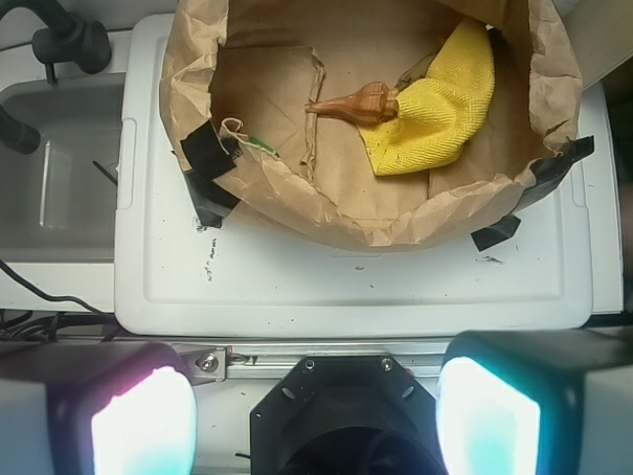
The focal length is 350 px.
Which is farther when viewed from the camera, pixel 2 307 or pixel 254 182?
pixel 2 307

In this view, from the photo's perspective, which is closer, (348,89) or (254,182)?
(254,182)

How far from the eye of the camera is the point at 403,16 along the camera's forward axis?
0.969ft

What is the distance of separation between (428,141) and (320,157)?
8.9 cm

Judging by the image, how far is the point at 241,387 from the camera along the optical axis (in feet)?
0.930

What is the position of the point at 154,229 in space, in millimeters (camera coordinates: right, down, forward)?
(-142, -7, 294)

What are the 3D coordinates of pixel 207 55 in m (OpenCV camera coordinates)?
(-0.062, -0.104, 0.192)

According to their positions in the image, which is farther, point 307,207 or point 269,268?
point 269,268

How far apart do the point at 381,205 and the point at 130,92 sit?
251 millimetres

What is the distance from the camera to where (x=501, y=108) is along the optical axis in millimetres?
276

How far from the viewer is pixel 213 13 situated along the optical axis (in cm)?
19.5

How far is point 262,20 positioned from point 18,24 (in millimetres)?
257

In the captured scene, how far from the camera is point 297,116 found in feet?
0.995

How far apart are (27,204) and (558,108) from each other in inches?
17.07

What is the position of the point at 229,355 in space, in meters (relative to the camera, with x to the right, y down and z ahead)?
(-0.073, 0.099, 0.284)

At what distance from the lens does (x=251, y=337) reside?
28.7 centimetres

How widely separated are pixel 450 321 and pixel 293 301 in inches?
5.21

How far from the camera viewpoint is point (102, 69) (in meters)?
0.312

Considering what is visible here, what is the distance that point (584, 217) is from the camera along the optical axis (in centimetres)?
29.9

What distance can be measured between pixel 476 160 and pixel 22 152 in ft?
1.352

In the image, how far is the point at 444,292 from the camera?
292 mm
